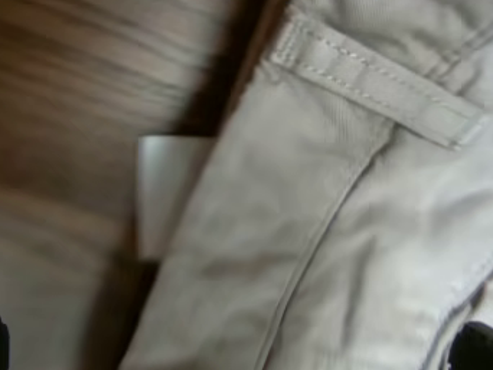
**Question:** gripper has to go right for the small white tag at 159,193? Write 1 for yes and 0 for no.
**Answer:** 0

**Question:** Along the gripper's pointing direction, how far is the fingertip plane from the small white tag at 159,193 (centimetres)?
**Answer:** 4.6 centimetres

